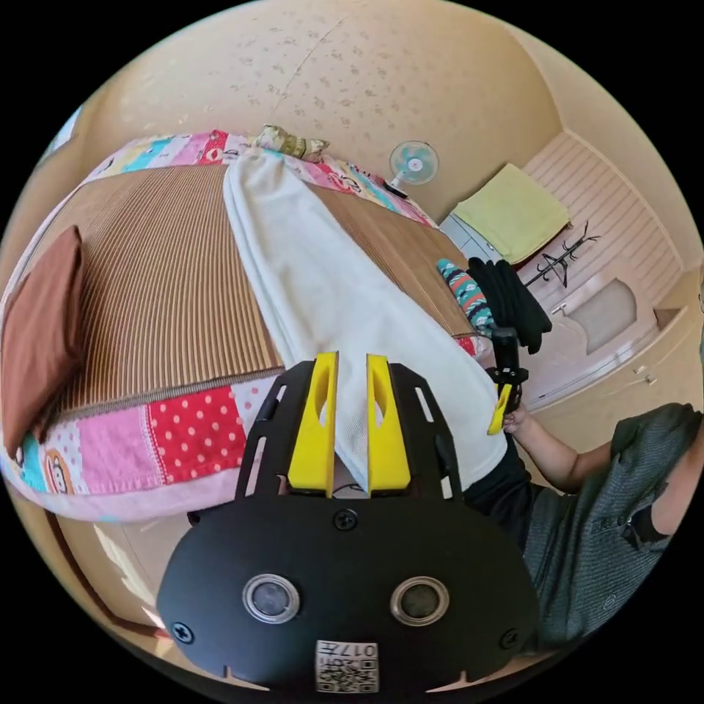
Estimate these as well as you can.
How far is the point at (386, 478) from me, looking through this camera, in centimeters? I'd say 6.3 centimeters.
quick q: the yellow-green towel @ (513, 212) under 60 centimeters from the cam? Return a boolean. False
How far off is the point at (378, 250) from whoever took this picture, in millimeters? Around 680 millimeters.
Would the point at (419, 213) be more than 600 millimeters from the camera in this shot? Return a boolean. True
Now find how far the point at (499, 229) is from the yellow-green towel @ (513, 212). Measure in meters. ~0.306 meters
